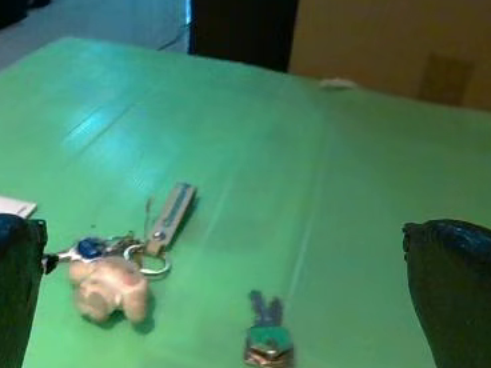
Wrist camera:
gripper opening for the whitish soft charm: 1.5 in
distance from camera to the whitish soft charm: 11.2 in
